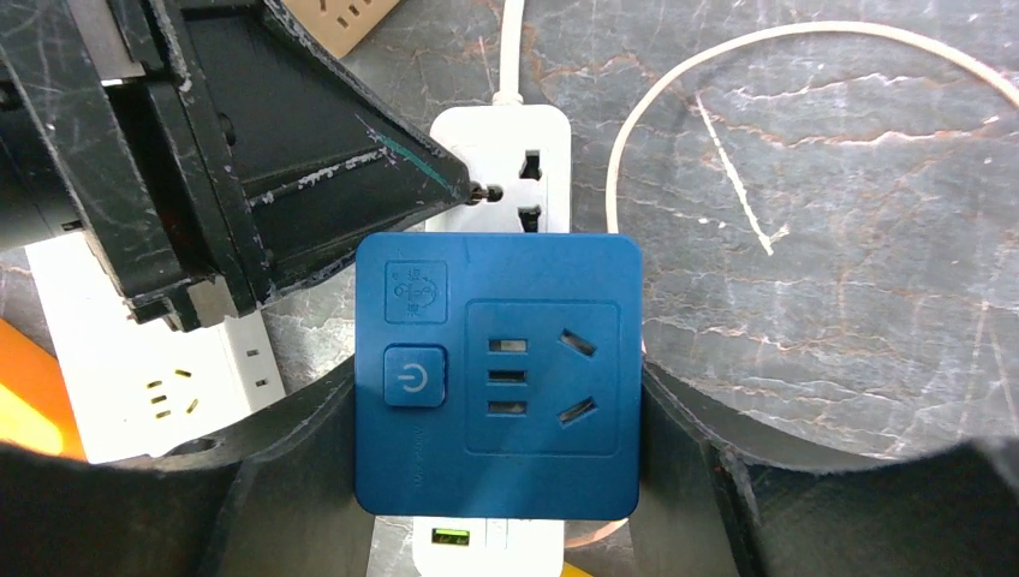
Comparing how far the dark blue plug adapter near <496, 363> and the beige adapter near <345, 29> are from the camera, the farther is the beige adapter.
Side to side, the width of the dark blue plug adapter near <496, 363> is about 5.9 cm.
